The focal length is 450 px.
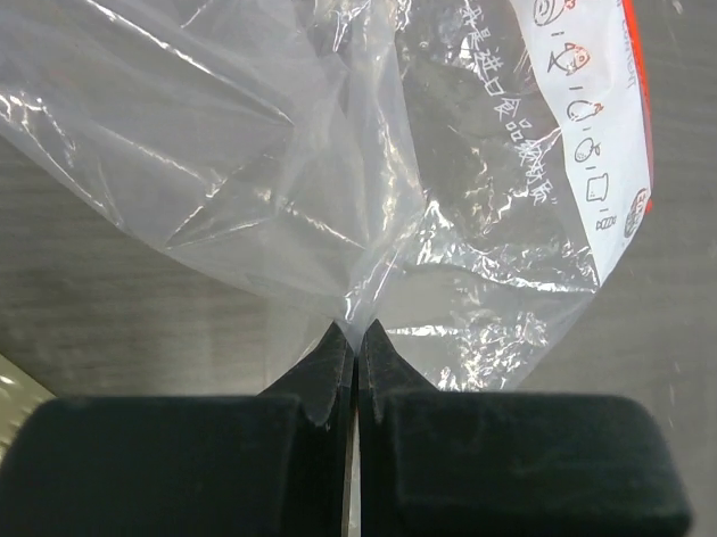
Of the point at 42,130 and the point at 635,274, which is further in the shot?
the point at 635,274

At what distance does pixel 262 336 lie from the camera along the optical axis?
0.252m

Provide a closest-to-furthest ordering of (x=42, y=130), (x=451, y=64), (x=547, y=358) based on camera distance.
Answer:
1. (x=42, y=130)
2. (x=451, y=64)
3. (x=547, y=358)

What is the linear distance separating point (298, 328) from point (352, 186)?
0.289 ft

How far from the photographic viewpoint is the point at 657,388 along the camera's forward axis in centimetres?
37.9

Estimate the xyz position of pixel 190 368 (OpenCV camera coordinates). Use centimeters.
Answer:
(-9.0, 5.4, 23.9)

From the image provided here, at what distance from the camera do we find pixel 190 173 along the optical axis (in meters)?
0.232

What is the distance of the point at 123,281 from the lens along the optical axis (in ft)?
0.738

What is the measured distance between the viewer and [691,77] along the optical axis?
0.369 m

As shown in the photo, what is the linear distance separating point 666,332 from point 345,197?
0.314m

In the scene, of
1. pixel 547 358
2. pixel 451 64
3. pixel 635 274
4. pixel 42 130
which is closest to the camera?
pixel 42 130

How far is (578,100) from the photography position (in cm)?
18.1

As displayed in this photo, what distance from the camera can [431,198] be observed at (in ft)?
0.883

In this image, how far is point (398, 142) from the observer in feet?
0.867

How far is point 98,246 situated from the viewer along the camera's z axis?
0.220 meters

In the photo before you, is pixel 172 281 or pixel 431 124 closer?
pixel 172 281

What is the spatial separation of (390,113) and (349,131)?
0.028 m

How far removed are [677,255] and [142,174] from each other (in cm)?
41.4

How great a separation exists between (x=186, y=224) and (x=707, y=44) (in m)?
0.443

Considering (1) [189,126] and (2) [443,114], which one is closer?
(1) [189,126]

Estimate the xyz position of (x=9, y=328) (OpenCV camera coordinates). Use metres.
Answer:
(-0.164, 0.028, 0.208)

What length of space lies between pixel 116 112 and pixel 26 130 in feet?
0.129

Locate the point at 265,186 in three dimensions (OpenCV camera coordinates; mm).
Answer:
(-51, -45, 245)
